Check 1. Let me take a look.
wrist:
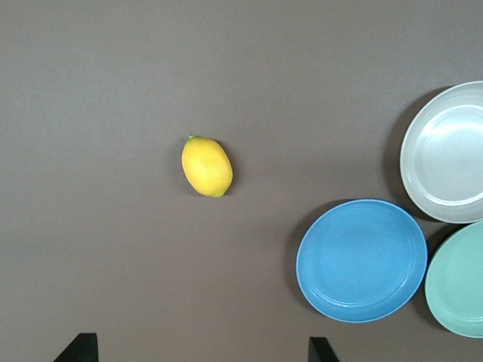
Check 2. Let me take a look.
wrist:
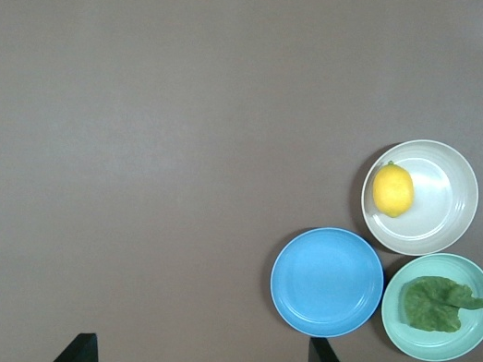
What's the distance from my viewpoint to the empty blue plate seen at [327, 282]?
0.645 m
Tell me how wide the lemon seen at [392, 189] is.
0.073 m
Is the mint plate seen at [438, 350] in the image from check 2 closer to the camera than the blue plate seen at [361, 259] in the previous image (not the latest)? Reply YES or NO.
NO
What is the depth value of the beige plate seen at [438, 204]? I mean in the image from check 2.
0.620 m
